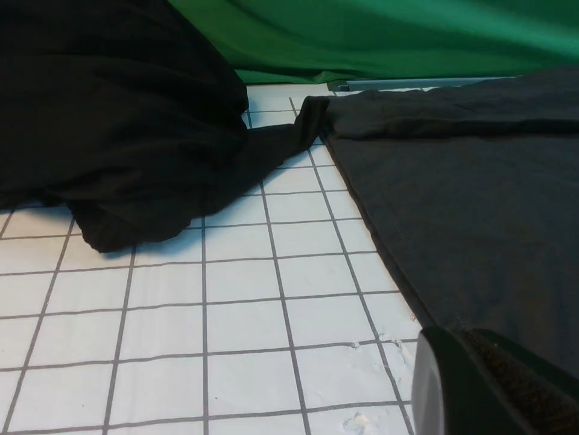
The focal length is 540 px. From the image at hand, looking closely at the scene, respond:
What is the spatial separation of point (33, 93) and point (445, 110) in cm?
35.3

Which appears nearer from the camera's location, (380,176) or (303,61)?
(380,176)

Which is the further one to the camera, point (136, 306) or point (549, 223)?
point (549, 223)

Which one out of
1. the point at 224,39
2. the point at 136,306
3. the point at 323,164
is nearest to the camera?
the point at 136,306

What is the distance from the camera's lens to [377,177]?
0.445 metres

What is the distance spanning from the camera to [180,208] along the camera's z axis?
0.359m

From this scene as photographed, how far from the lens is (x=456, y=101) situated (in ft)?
1.825

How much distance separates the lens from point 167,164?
351 millimetres

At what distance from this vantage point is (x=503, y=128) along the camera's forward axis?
501 mm

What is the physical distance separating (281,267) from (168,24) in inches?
8.53

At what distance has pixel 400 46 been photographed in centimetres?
61.9

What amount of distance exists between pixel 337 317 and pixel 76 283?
0.162 meters

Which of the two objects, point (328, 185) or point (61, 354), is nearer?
point (61, 354)

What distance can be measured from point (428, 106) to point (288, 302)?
0.282 metres

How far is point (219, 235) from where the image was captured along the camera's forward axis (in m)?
0.380

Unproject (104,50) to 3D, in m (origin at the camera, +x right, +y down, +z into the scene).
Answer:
(-0.135, -0.122, 0.393)

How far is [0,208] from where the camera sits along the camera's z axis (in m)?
0.398

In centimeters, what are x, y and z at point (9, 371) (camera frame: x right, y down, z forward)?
(-14.6, 8.0, 27.6)

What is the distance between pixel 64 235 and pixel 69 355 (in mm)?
115

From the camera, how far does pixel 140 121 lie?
35.8 cm

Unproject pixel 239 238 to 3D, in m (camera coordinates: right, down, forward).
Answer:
(-0.035, 0.015, 0.378)

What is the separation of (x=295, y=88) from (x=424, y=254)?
308mm

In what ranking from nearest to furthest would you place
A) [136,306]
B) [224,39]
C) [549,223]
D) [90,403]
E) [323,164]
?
[90,403] < [136,306] < [549,223] < [323,164] < [224,39]
